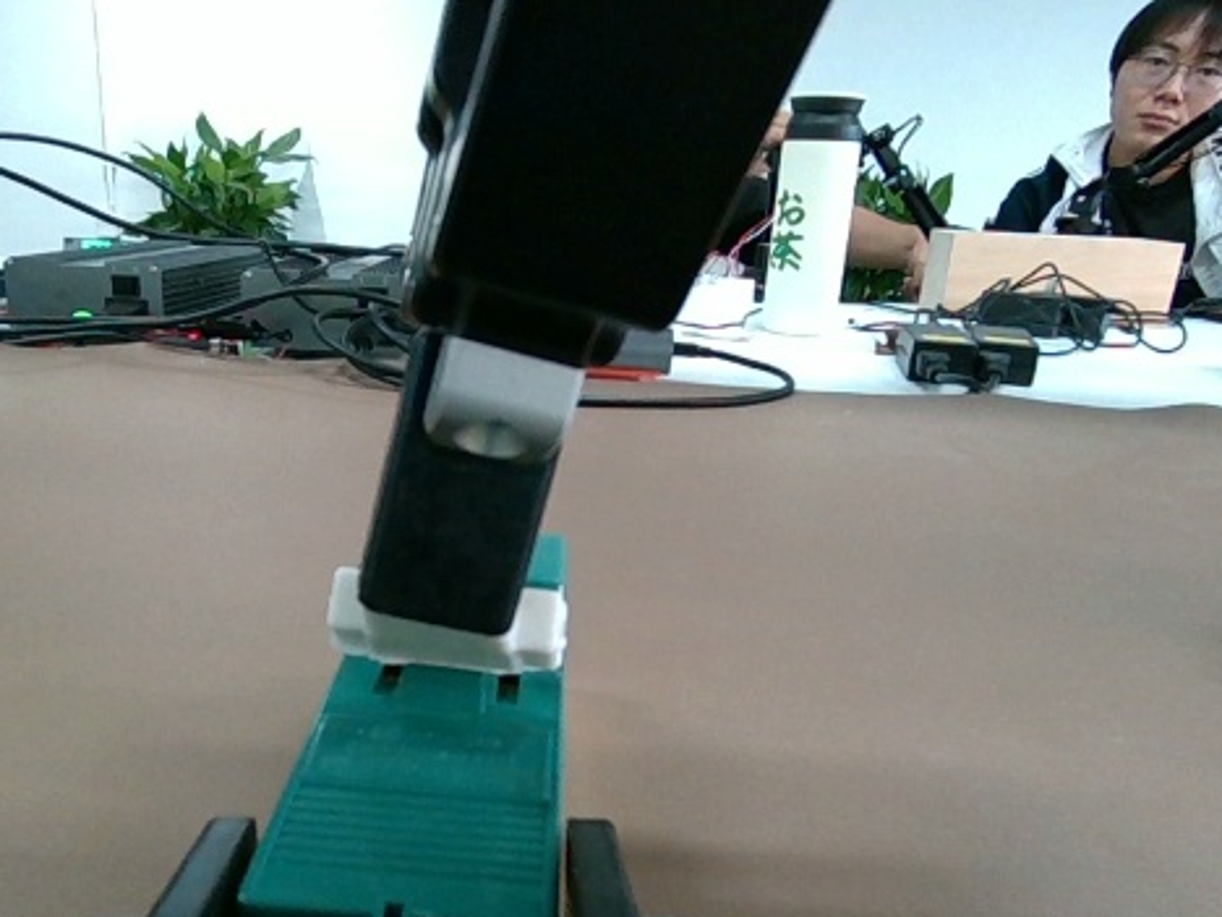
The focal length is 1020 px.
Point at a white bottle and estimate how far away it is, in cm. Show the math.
Pixel: (805, 262)
Endpoints: (773, 207), (848, 219)
Apparent size = sqrt((848 - 773)^2 + (219 - 207)^2) = 76 px
True size ≈ 6.8 cm
Distance = focal length * true size / apparent size = 1020 * 6.8 / 76 = 91.3 cm
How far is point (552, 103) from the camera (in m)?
0.120
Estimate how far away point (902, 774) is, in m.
0.225
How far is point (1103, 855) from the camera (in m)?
0.199
